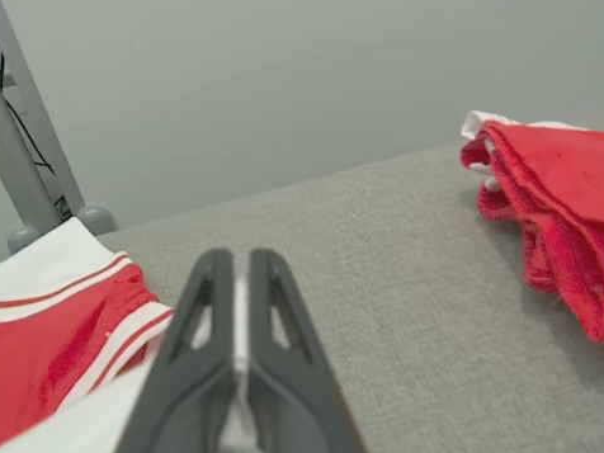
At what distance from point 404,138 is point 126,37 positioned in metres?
0.305

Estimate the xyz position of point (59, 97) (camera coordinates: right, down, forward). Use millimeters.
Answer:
(-240, -128, 598)

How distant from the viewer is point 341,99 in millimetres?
652

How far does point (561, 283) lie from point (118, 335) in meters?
0.167

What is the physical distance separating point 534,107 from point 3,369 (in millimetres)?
610

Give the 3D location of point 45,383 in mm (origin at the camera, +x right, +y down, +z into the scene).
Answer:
(-102, 62, 239)

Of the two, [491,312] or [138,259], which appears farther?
[138,259]

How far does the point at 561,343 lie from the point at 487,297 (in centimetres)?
3.5

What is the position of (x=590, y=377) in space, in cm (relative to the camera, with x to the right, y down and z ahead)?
(9.5, 5.0, 21.2)

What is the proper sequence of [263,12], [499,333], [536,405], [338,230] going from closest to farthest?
1. [536,405]
2. [499,333]
3. [338,230]
4. [263,12]

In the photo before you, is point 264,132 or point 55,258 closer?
point 55,258

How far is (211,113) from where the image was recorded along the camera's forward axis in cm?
63.4

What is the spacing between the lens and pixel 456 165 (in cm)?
36.2

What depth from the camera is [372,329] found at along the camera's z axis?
0.809 ft

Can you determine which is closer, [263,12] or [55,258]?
[55,258]

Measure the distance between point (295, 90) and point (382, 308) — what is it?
1.383 feet

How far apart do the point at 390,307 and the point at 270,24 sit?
422mm

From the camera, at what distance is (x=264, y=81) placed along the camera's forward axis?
62.9 centimetres

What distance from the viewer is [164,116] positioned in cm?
62.6

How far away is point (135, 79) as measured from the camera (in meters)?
0.603

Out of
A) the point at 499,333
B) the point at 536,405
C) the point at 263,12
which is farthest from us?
the point at 263,12

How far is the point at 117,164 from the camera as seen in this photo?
64.0cm

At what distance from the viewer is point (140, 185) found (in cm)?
65.6
